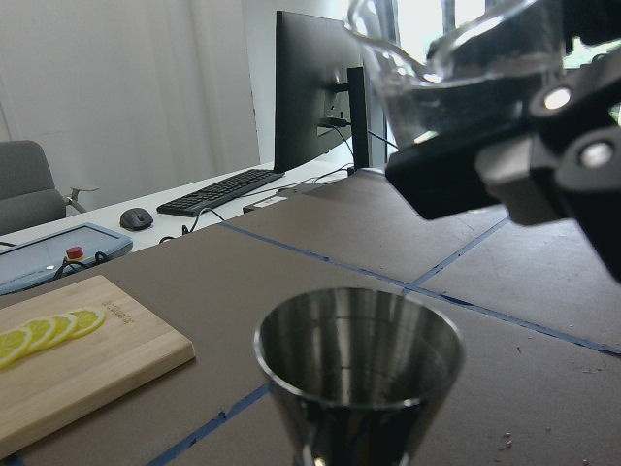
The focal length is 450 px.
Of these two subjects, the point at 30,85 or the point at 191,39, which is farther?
the point at 191,39

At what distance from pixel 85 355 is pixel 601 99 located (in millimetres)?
451

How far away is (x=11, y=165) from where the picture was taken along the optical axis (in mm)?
2020

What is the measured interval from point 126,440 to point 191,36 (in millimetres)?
2469

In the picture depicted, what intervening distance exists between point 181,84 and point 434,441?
2.552m

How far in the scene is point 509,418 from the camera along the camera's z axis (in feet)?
1.090

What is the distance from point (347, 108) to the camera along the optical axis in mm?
1244

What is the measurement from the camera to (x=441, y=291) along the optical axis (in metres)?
0.516

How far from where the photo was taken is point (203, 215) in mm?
1185

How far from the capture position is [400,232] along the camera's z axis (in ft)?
2.278

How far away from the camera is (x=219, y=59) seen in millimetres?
2354

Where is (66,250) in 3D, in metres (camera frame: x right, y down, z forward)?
(-0.509, 0.032, 0.939)

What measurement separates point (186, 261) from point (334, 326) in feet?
1.758

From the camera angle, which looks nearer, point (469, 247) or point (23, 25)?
point (469, 247)

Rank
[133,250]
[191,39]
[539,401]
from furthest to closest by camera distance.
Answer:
[191,39], [133,250], [539,401]

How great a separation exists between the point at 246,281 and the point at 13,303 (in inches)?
11.32

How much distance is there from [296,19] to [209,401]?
769 mm

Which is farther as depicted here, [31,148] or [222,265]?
[31,148]

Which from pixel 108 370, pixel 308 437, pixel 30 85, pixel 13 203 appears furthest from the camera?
pixel 30 85

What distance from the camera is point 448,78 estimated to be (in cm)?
10.1

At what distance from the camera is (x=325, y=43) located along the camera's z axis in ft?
3.391

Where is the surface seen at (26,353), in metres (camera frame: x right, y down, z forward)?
(-0.268, 0.111, 0.423)

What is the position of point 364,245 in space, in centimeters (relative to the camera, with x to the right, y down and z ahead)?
(7.8, 1.4, 66.1)
